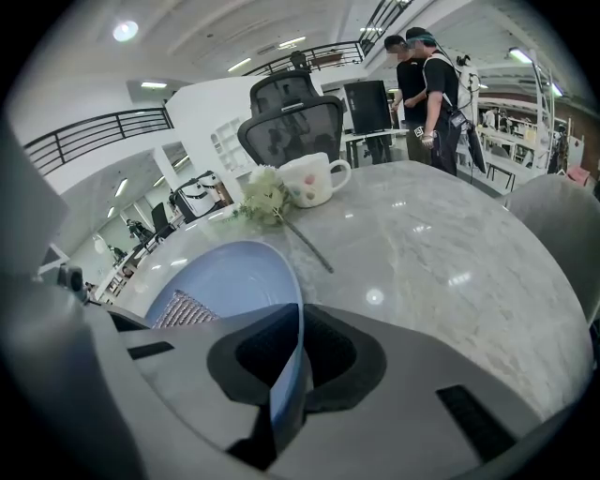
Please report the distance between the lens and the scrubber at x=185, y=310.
Approx. 9.5 cm
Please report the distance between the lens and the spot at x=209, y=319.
Approx. 11.3 cm
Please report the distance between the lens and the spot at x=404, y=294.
Approx. 10.5 cm
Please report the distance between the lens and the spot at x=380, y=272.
Approx. 13.1 cm
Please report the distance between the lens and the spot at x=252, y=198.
Approx. 29.2 cm
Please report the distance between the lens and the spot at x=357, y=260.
Approx. 15.2 cm
